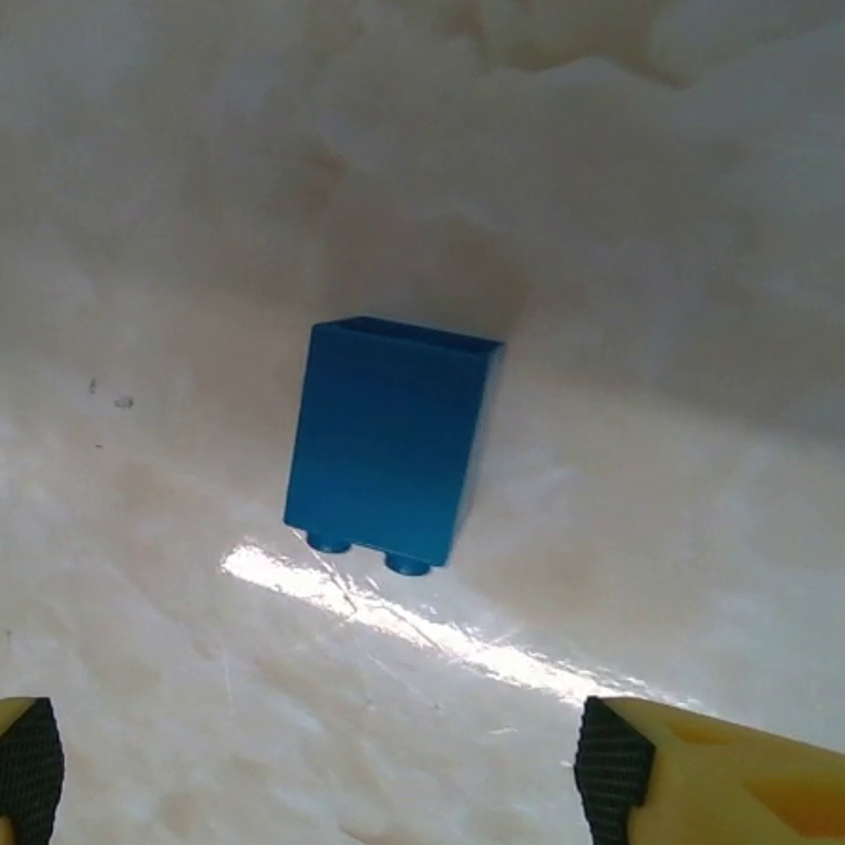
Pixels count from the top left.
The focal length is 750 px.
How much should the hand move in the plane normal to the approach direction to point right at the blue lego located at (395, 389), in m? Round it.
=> Right: 0.01m and up: 0.03m.
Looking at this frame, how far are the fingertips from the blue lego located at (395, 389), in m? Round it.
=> 0.06m.
